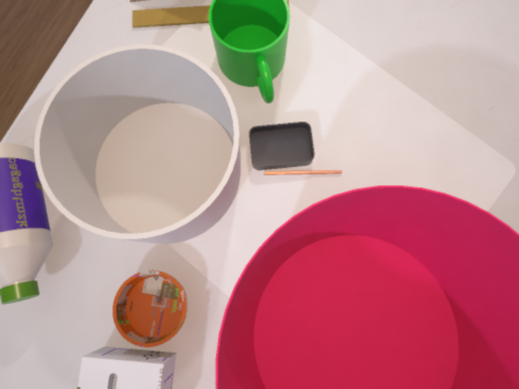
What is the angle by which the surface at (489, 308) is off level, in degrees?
roughly 80 degrees
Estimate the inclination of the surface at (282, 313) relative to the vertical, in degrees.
roughly 90 degrees
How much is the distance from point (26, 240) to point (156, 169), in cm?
roughly 13.3 cm
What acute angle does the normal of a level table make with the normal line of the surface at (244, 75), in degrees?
roughly 89 degrees
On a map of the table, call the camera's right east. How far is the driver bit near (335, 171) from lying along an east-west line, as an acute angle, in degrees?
roughly 1 degree
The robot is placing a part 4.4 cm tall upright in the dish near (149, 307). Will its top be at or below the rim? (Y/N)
N
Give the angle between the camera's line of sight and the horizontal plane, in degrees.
roughly 78 degrees
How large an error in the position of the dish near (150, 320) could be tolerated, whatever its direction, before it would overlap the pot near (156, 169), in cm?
roughly 2.5 cm
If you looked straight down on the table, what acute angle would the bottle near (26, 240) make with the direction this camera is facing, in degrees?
roughly 14 degrees
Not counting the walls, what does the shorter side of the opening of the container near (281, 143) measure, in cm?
roughly 4.1 cm
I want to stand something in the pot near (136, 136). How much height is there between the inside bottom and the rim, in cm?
roughly 9.6 cm
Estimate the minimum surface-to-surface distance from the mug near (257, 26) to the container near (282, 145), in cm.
roughly 2.1 cm
